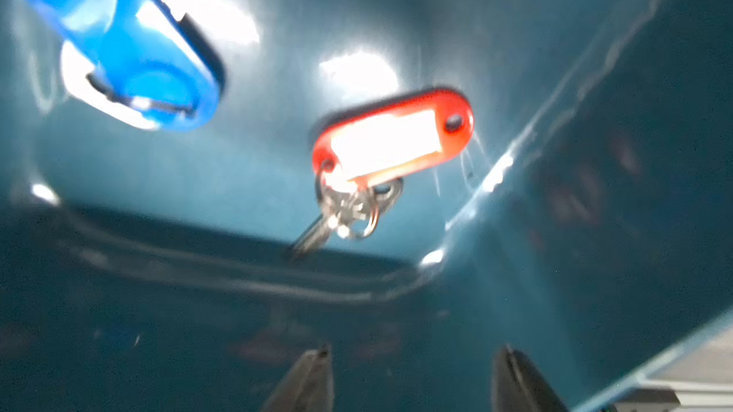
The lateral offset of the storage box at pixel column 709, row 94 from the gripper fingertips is 6.9 cm right.
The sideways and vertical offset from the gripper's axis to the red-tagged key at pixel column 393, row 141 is 0.3 cm left and 4.3 cm up.
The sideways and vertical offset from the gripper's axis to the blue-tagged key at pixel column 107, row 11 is 6.1 cm left and 7.8 cm up.
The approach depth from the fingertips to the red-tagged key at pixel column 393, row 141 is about 3.8 cm.
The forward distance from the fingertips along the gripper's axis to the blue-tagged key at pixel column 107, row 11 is 2.1 cm.
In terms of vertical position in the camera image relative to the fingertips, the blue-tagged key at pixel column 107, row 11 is further up.
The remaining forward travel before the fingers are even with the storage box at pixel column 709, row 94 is 2.2 cm.
